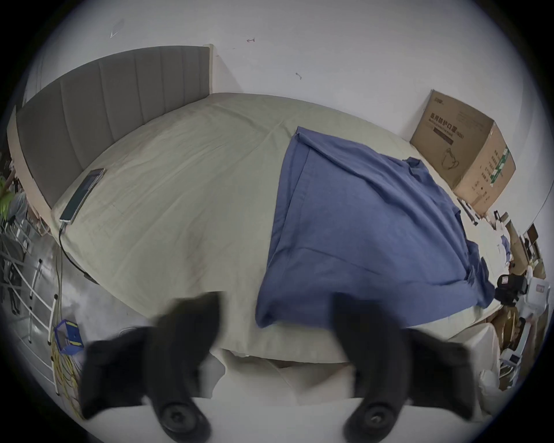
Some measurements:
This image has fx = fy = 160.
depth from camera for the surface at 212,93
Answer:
86.7 centimeters
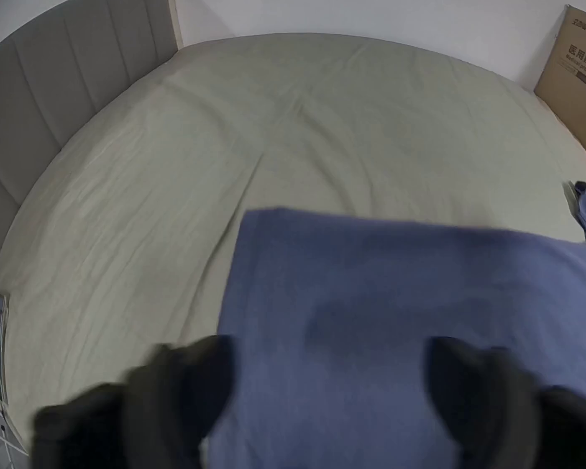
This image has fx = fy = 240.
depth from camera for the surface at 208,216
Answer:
21.0 centimeters
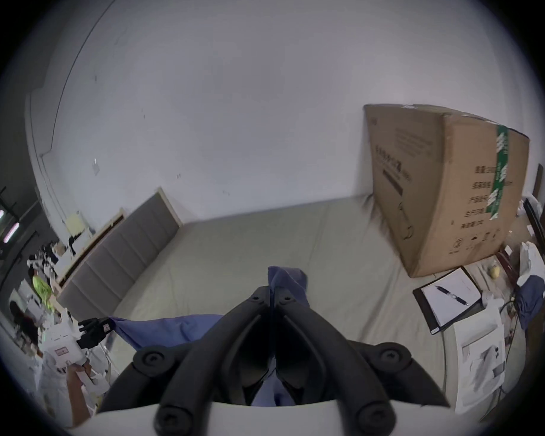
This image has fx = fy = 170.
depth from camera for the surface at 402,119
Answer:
34.0 centimeters
